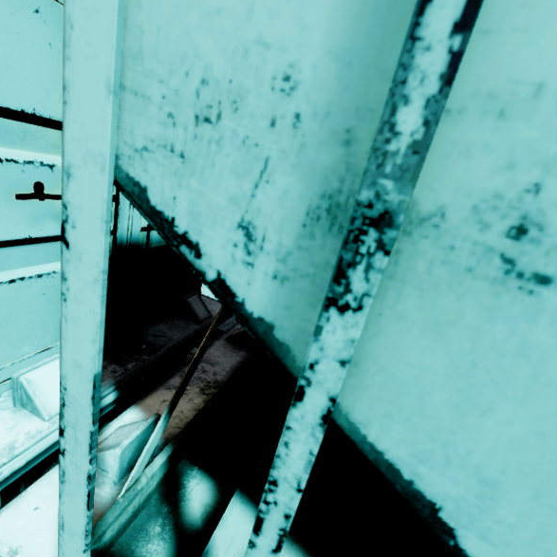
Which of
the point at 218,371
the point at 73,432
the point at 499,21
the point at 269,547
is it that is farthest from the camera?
the point at 218,371

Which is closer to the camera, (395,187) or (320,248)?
(395,187)

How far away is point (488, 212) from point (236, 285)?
0.46m

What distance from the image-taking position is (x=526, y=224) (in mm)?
453

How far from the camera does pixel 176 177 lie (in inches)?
24.8

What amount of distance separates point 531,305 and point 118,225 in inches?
105

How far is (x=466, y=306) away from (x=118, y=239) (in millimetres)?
2621

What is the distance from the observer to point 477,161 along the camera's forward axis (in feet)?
1.49

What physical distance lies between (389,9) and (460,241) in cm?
36

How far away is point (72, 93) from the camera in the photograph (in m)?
0.65

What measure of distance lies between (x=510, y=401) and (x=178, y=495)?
1.82m

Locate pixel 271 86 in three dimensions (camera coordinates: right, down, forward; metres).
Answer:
(-0.01, -0.33, 0.53)

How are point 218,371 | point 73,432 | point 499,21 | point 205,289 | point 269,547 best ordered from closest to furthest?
point 499,21 → point 269,547 → point 73,432 → point 218,371 → point 205,289

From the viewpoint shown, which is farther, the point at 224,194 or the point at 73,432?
the point at 73,432

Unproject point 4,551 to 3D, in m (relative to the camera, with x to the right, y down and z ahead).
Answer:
(-1.20, 1.19, 1.33)

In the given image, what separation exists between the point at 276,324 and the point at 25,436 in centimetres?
210

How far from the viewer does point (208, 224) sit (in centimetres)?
63

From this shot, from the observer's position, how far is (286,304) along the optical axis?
0.61 meters

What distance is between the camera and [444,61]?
16.1 inches

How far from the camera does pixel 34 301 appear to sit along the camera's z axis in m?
2.04

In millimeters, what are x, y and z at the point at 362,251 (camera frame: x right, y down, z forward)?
(139, -44, 500)

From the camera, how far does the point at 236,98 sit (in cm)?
55

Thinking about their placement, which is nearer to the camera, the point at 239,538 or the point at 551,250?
the point at 551,250
